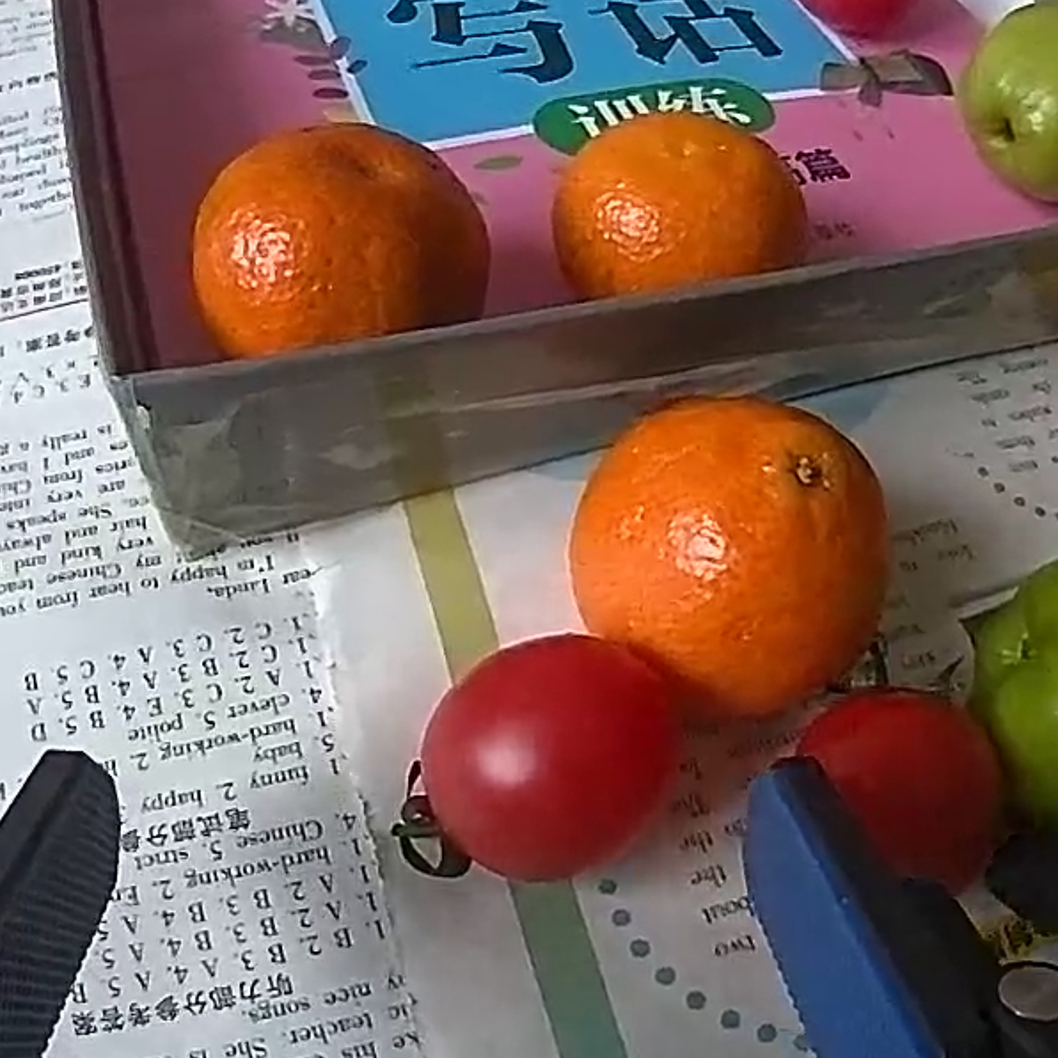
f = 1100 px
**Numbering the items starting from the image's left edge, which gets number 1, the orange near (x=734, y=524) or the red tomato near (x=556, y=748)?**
the red tomato

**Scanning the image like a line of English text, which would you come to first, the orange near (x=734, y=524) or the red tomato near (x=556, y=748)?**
the red tomato

